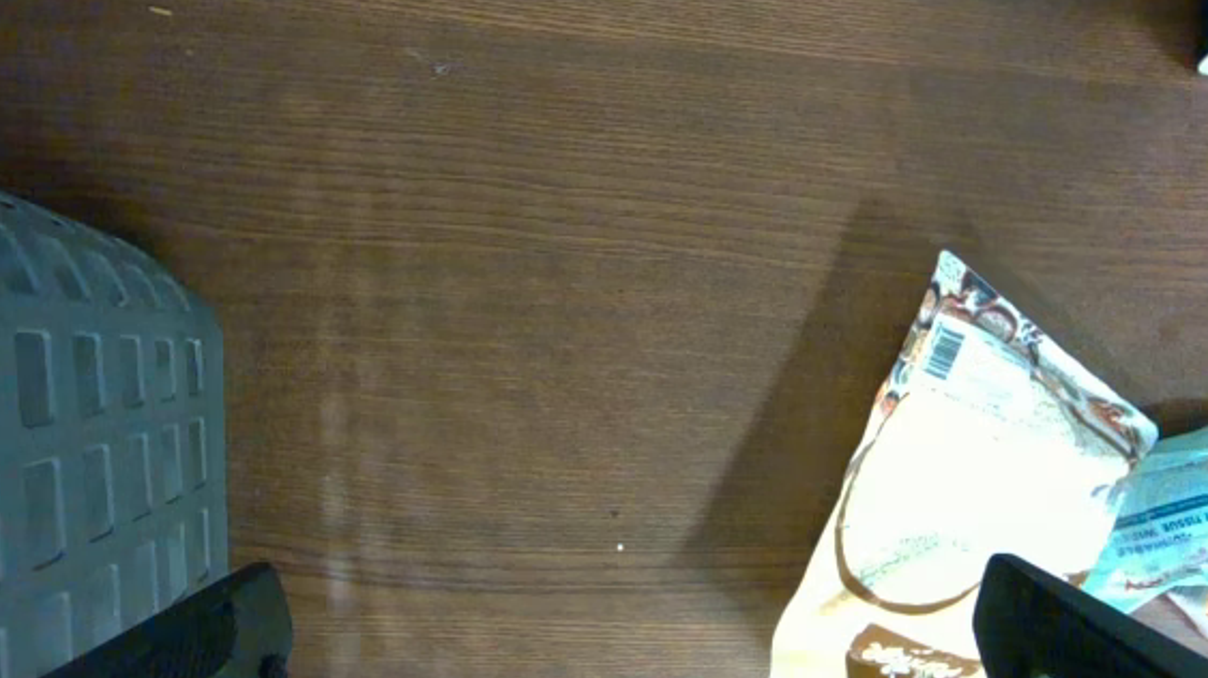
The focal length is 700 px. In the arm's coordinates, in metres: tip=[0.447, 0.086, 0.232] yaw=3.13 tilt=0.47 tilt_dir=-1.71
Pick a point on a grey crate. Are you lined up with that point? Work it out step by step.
Grey crate: pixel (89, 541)
Going straight down, the gripper lands at: (601, 424)
Error right in the picture ≈ -0.158 m
Error up in the picture ≈ -0.026 m
Picture right, in the arm's axes = (cos(yaw), sin(yaw)) = (cos(3.13), sin(3.13)) = (-1.000, 0.012)
Picture up, in the arm's axes = (-sin(yaw), cos(yaw)) = (-0.012, -1.000)
Move = error right × picture right + error up × picture up = -0.158 × (-1.000, 0.012) + (-0.026) × (-0.012, -1.000) = (0.158, 0.024) m
New position = tip + move = (0.447, 0.086) + (0.158, 0.024) = (0.605, 0.110) m
Distance to move = √(0.158² + 0.024²) = 0.160 m
Lined up (within 0.02 m)? 0.160 ≥ 0.02, so no
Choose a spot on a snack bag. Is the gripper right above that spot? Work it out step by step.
Snack bag: pixel (1005, 445)
Going straight down, the gripper lands at: (601, 424)
Error right in the picture ≈ 0.182 m
Error up in the picture ≈ -0.005 m
Picture right, in the arm's axes = (cos(yaw), sin(yaw)) = (cos(3.13), sin(3.13)) = (-1.000, 0.012)
Picture up, in the arm's axes = (-sin(yaw), cos(yaw)) = (-0.012, -1.000)
Move = error right × picture right + error up × picture up = 0.182 × (-1.000, 0.012) + (-0.005) × (-0.012, -1.000) = (-0.182, 0.007) m
New position = tip + move = (0.447, 0.086) + (-0.182, 0.007) = (0.265, 0.093) m
Distance to move = √((-0.182)² + 0.007²) = 0.182 m
Lined up (within 0.02 m)? 0.182 ≥ 0.02, so no
